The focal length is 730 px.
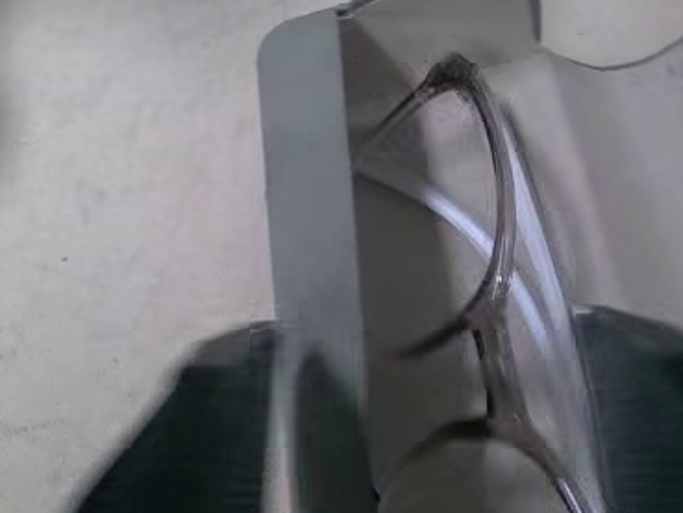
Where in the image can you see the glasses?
[487, 289]

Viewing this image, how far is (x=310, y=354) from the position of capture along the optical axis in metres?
0.11

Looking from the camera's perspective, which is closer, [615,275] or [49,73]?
[615,275]

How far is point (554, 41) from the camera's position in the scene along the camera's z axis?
0.17 m

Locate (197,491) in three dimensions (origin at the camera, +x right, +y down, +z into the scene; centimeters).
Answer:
(-1.4, 2.2, 7.0)

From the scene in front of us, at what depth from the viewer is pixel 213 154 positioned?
0.17 metres

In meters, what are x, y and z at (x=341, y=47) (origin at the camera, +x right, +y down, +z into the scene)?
(0.000, -0.039, 0.139)

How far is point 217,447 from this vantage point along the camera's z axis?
0.07m

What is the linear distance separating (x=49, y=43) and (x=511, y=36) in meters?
0.11

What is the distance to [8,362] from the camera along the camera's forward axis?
0.489ft

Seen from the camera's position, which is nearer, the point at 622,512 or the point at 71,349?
the point at 622,512

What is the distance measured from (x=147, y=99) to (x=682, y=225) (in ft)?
0.40

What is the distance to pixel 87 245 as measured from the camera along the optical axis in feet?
0.52

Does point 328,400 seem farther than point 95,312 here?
No

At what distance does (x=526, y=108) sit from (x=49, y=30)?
0.12 meters

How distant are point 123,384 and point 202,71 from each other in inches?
3.04

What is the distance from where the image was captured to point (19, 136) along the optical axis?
0.575 ft

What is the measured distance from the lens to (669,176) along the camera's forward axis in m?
0.15
